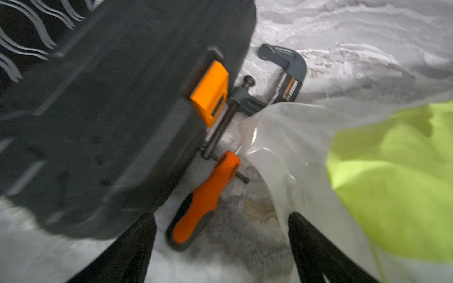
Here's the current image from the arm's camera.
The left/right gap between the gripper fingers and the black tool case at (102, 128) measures eight centimetres left.
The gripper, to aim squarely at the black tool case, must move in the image up.
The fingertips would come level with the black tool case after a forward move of three centimetres.
